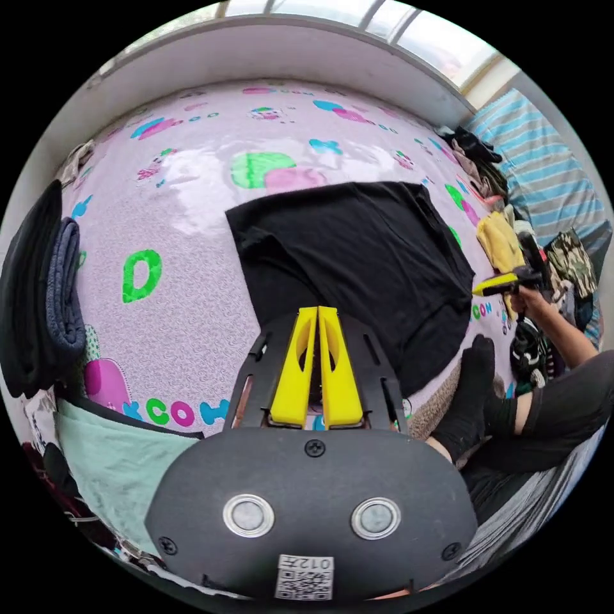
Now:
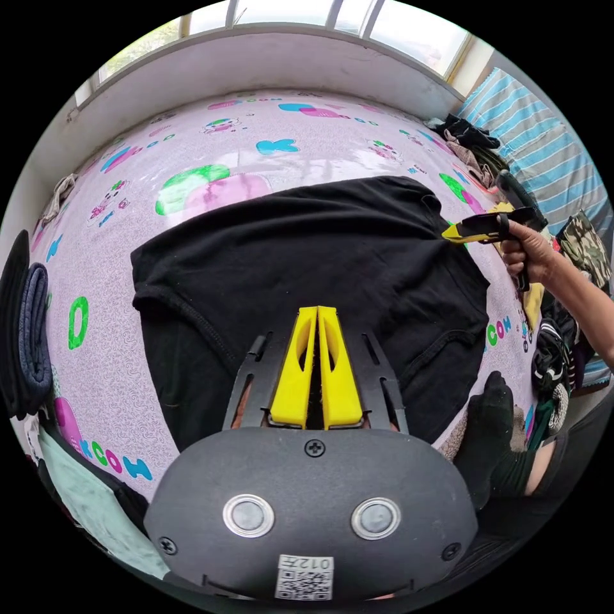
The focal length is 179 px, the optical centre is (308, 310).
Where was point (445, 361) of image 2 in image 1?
[444, 319]
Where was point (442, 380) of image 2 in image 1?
[443, 331]
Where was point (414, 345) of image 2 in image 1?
[426, 304]
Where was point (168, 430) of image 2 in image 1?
hidden
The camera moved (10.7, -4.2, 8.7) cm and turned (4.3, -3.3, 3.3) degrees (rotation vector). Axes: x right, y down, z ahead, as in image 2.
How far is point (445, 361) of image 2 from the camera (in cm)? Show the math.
Match in image 1: (444, 319)
Lens distortion: too large to triangulate
Depth by eye: about 18.1 cm
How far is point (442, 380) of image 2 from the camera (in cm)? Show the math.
Match in image 1: (443, 331)
Lens distortion: too large to triangulate
Depth by eye: about 17.4 cm
